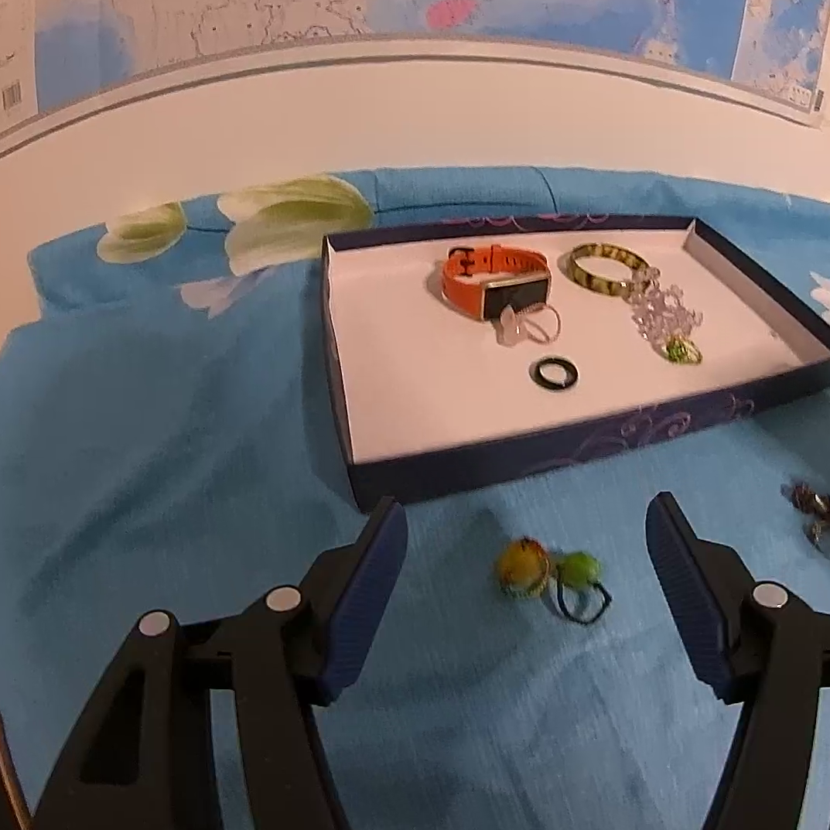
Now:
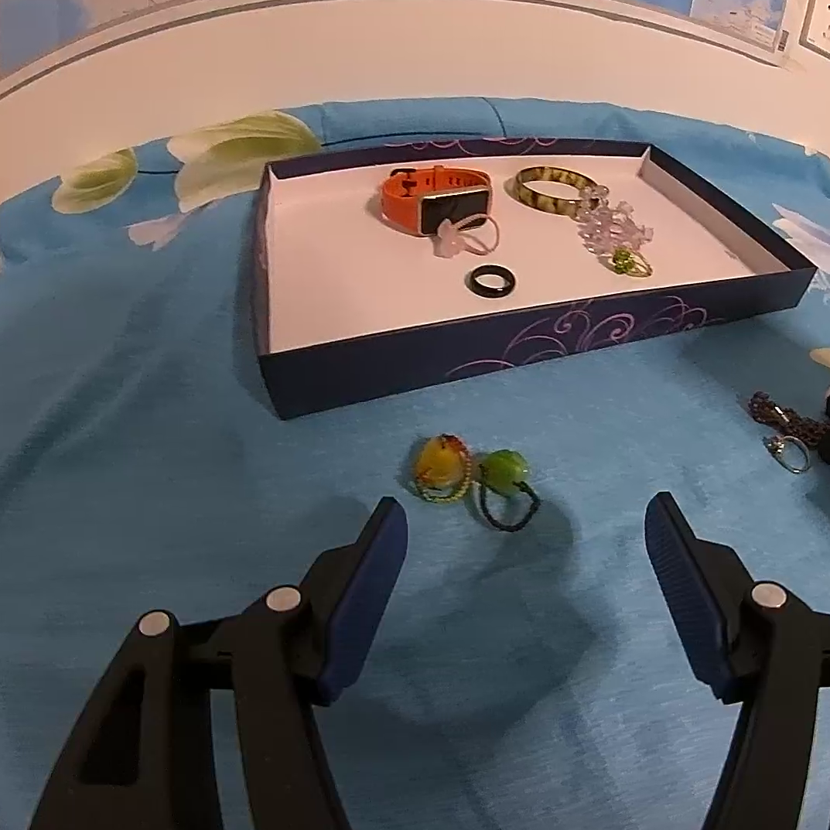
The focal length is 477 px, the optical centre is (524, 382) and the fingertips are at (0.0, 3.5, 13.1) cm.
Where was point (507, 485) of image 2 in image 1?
[581, 583]
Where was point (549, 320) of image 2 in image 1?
[616, 425]
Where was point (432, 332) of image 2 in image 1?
[510, 443]
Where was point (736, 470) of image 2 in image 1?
[778, 558]
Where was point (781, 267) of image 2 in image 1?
[824, 351]
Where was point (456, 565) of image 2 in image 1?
[537, 654]
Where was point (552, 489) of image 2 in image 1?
[620, 585]
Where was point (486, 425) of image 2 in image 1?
[558, 525]
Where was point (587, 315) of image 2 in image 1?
[650, 418]
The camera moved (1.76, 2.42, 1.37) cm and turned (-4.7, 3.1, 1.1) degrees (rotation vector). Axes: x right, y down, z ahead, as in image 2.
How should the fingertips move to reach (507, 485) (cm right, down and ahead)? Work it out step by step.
Match in image 1: (581, 583)
Lens distortion: too large to triangulate
Depth by eye: about 14.6 cm
Right of the camera = (x - centre x) * depth / focal length = (507 - 524) * 14.6 / 477 = -0.5 cm
Down from the camera = (y - centre y) * depth / focal length = (485 - 382) * 14.6 / 477 = 3.2 cm
Offset = (right, down, depth) - fingertips = (-0.5, 3.2, 14.6) - (0.0, 3.5, 13.1) = (-0.5, -0.3, 1.5) cm
Would the fingertips close on that exact spot? no
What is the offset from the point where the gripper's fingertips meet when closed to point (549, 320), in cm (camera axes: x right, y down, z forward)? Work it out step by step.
Match in image 1: (616, 425)
Lens distortion: small
With the camera's turn undone = (616, 425) rotated by (4.7, -3.1, -1.1) degrees = (590, 384)
Parallax in y = 384 - 320 = 64 px
Pixels from centre = 384 - 382 = 2 px
Depth = (focal length * move down - pixels from centre * move ahead) / parallax = (477 * 2.42 - 2 * 1.37) / 64 = (1154.34 - 2.74) / 64 = 1151.6 / 64 = 18.0 cm
Right of the camera = (x - centre x) * depth / focal length = (549 - 524) * 18.0 / 477 = 0.9 cm
Down from the camera = (y - centre y) * depth / focal length = (320 - 382) * 18.0 / 477 = -2.3 cm
Offset = (right, down, depth) - fingertips = (0.9, -2.3, 18.0) - (0.0, 3.5, 13.1) = (0.9, -5.8, 4.9) cm
Would the fingertips close on that exact spot? no
